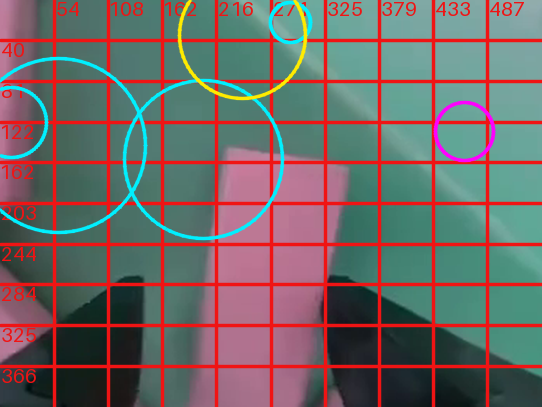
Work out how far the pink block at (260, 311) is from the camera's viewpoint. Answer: That's 100 millimetres.
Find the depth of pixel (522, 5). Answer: That's 122 millimetres.
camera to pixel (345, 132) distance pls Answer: About 120 millimetres.
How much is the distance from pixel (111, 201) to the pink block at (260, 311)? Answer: That's roughly 41 millimetres.
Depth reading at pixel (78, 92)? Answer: It's about 105 millimetres away.
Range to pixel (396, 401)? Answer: Close to 80 millimetres.
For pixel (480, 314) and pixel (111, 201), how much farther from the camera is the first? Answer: Around 26 millimetres deeper.
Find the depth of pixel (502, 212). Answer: It's 132 millimetres away.
